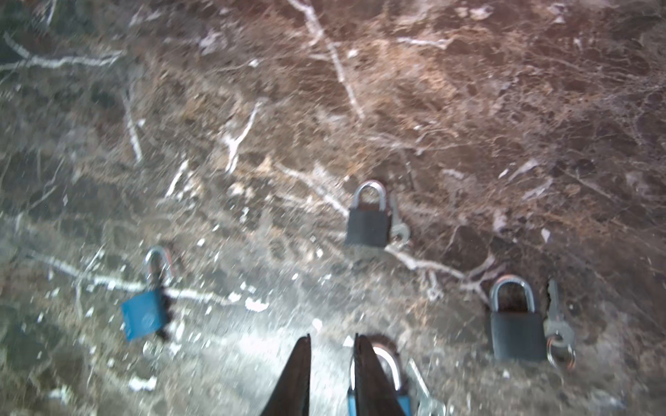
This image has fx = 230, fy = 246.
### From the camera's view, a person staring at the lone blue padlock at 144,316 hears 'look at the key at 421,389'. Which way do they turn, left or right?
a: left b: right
b: right

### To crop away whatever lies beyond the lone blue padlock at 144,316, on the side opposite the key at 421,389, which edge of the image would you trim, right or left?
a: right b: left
b: left

